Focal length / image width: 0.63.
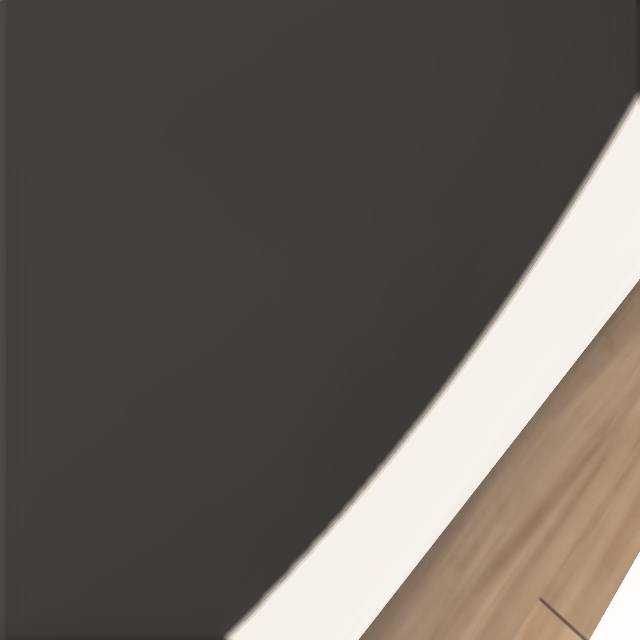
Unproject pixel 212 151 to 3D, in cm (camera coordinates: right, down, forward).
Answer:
(-1.9, -2.9, 7.2)

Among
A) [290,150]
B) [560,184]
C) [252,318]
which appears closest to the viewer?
[290,150]

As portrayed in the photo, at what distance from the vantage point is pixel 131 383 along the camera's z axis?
0.289 feet

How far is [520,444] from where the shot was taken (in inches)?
24.70

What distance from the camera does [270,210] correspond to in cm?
8.9

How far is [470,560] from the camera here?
55.1cm

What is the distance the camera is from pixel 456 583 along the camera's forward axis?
538mm

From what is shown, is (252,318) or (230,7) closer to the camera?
(230,7)

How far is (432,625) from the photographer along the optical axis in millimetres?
517

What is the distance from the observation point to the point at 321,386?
16.0 centimetres

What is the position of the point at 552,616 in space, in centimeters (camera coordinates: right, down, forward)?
(28.6, 36.5, 50.7)

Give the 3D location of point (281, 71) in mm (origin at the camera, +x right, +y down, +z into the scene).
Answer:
(-7, -44, 73)

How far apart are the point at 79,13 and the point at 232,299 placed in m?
0.057

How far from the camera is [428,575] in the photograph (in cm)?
54.7

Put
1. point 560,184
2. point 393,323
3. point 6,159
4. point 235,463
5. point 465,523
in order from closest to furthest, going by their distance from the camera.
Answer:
point 6,159 → point 235,463 → point 393,323 → point 560,184 → point 465,523

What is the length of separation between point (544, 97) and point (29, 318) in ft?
0.602

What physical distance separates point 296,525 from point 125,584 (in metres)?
0.126

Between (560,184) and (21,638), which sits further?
(560,184)

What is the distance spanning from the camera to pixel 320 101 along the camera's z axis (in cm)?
8.2

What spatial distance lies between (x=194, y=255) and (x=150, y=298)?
1.2 centimetres

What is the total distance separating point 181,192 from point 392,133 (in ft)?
0.194

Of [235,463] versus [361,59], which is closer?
[361,59]

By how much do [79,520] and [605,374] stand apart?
777 millimetres
